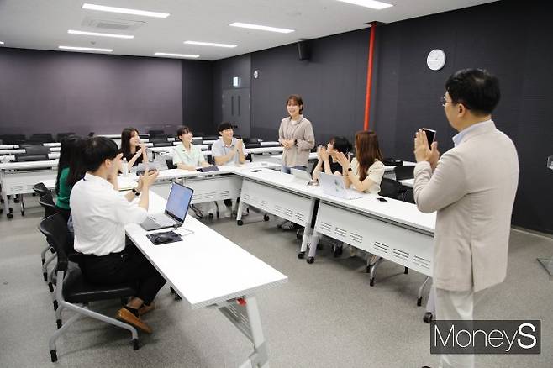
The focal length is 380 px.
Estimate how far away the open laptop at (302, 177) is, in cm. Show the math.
Edges: (290, 168), (312, 180)
True span ≈ 28.2 cm
Apparent span = √((312 - 290)² + (180 - 168)²) = 25 px
Distance from the camera = focal length × true span / apparent span = 380 × 28.2 / 25 = 428.6 cm
